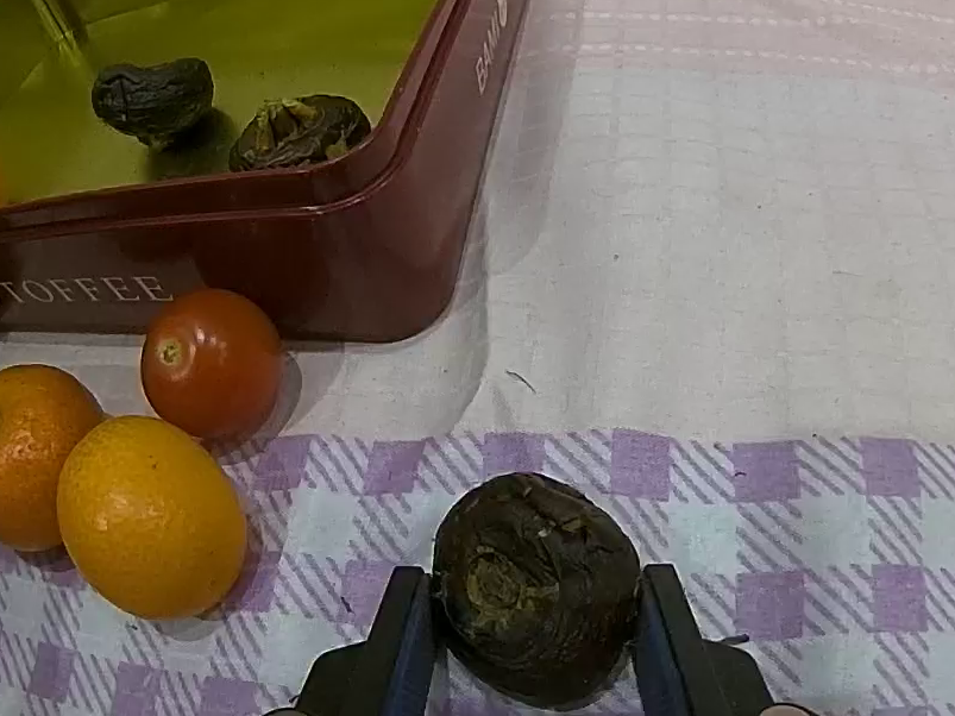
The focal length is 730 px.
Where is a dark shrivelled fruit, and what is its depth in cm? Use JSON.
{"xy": [536, 602], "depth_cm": 10.6}
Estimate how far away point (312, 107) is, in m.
0.17
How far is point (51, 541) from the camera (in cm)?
13.1
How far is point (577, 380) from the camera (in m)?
0.15
